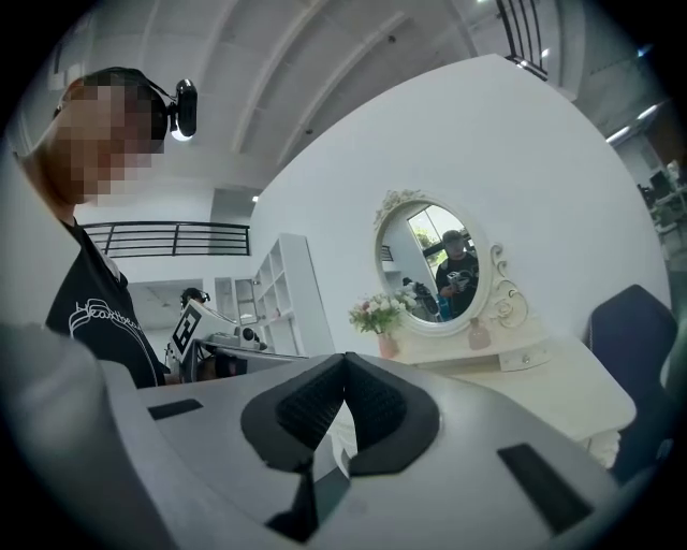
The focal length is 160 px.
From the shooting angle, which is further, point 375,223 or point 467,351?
point 375,223

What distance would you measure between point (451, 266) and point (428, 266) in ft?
0.337

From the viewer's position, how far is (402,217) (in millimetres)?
762

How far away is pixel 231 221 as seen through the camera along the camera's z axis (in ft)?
11.325

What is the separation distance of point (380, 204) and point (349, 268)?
432mm

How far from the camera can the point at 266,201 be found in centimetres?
235.7

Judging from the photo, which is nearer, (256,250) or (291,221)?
(291,221)

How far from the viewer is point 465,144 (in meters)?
0.487

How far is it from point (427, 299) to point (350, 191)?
81.6 centimetres

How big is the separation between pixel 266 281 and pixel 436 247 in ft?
5.030

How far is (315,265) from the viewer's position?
4.330ft

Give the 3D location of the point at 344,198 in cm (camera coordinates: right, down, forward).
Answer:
(-0.1, -52.6, 106.4)

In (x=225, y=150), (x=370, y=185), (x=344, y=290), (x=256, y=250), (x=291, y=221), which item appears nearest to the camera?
(x=370, y=185)

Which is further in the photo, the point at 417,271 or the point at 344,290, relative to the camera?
the point at 344,290

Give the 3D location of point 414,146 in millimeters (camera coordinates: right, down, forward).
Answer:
(357, -643, 657)

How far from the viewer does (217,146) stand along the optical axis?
335.3 centimetres

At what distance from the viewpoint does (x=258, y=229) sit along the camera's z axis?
2.643 m

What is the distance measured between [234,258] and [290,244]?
2314 mm

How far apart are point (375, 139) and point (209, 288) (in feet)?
10.281

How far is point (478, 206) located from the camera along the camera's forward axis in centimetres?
48.9

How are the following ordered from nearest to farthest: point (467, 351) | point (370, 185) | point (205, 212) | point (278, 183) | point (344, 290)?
point (467, 351) → point (370, 185) → point (344, 290) → point (278, 183) → point (205, 212)

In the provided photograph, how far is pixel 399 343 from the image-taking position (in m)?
0.749

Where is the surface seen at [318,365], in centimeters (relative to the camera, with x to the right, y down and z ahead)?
(-1.5, 5.4, 8.7)
